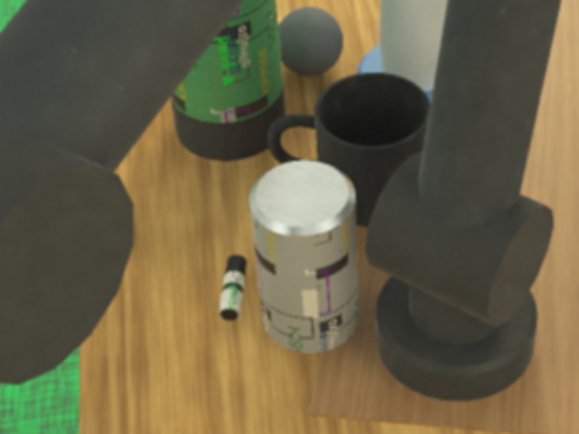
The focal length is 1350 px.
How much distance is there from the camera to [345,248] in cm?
84.5

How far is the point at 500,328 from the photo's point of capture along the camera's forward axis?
86.6 centimetres

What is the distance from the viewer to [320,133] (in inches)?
37.40

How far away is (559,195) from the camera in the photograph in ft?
3.264

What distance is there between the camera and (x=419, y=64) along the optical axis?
1.013 meters

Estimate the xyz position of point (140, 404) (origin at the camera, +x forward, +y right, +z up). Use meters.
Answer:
(0.888, -0.097, -0.123)

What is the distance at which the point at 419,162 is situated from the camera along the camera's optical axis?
2.710 feet

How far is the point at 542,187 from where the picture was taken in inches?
39.45

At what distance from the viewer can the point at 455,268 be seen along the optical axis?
79.3 cm

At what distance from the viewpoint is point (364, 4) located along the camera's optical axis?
117.5 cm
